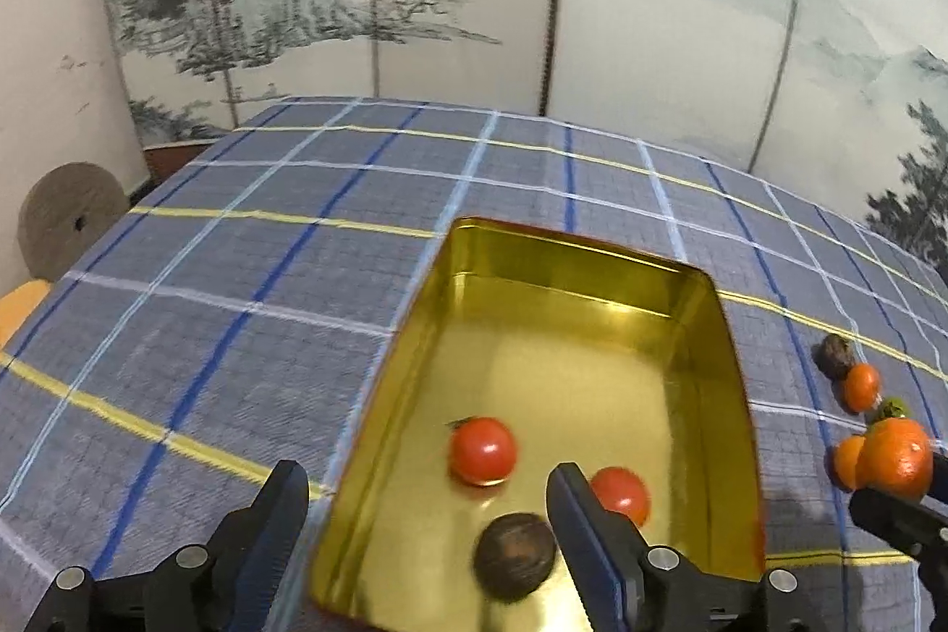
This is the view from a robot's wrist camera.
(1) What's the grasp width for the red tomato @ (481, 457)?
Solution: 30 mm
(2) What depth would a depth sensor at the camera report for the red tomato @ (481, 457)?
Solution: 189 mm
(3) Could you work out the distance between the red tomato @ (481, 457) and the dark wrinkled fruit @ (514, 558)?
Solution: 47 mm
